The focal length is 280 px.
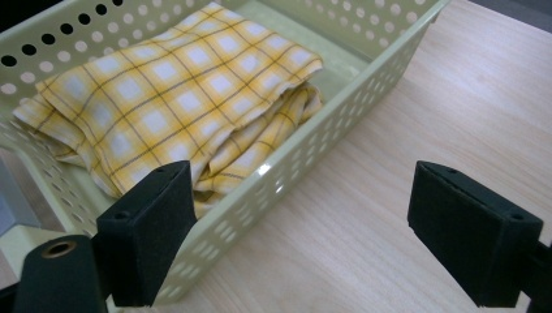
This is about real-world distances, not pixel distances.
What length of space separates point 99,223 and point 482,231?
9.0cm

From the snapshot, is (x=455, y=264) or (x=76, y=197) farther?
(x=76, y=197)

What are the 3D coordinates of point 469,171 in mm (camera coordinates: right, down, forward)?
(149, 12, 215)

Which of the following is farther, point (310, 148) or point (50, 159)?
point (50, 159)

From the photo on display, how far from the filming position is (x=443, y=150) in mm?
225

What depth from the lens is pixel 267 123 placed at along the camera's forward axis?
0.209 metres

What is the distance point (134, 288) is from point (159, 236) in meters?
0.013

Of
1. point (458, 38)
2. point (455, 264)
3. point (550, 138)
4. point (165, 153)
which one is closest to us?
point (455, 264)

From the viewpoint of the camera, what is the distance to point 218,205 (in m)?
0.127

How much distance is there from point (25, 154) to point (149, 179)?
0.165 meters

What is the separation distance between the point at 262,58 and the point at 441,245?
0.191m

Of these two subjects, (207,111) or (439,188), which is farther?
(207,111)

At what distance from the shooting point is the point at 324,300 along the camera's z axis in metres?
0.180

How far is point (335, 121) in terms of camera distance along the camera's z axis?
186 mm

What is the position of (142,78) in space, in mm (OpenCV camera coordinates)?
(-98, -57, 208)

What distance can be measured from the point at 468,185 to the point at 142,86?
20.7cm

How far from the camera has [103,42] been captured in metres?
0.240

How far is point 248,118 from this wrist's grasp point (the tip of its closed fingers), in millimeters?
94

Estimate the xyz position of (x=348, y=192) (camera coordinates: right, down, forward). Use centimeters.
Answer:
(5.5, 2.7, 21.3)

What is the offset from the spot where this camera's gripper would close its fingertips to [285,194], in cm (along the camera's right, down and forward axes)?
(-0.1, 2.3, 10.3)

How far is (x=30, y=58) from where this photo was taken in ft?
0.690

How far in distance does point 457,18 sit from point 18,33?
1.278ft

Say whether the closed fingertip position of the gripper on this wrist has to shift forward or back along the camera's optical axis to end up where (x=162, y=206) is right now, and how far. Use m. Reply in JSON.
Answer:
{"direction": "back", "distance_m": 0.037}

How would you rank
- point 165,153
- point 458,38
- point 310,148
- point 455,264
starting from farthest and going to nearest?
point 458,38
point 165,153
point 310,148
point 455,264

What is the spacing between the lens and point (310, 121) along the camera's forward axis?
145mm

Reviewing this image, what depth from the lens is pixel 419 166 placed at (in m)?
0.091

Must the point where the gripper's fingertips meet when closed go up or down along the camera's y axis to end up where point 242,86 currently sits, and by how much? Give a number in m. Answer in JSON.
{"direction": "up", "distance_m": 0.062}
